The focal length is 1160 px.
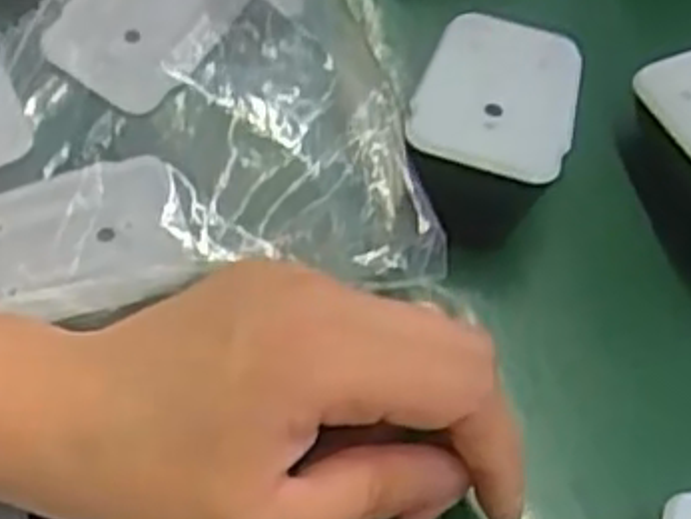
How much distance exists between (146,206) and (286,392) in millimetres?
100

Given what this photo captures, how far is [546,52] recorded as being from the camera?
34.9cm

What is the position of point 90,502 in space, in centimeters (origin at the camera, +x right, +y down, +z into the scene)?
(-5.9, 5.6, 26.7)

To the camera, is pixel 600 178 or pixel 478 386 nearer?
pixel 478 386

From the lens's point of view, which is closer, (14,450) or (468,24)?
(14,450)

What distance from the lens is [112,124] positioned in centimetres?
34.7

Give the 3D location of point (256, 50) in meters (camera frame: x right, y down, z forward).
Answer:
(-0.024, -0.057, 0.312)

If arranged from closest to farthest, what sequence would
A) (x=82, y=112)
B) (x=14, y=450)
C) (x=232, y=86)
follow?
1. (x=14, y=450)
2. (x=232, y=86)
3. (x=82, y=112)

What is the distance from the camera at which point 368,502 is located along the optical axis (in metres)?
0.278

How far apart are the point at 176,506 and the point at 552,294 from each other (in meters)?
0.149

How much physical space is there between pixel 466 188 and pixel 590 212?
6.8cm

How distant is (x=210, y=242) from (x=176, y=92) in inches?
2.25

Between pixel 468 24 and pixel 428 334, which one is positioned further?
pixel 468 24

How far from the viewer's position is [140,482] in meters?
0.261

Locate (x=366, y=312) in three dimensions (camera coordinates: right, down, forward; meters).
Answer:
(0.005, 0.012, 0.276)

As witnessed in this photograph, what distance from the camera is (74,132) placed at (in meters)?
0.345

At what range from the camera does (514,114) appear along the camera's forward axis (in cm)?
33.1

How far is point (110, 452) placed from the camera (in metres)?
0.264

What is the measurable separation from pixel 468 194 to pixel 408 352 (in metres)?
0.071

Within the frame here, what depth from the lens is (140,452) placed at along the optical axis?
0.858 ft

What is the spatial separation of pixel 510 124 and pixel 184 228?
0.096 m

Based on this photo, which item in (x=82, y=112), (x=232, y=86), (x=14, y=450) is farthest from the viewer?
(x=82, y=112)

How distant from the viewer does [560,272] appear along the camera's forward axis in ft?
1.198
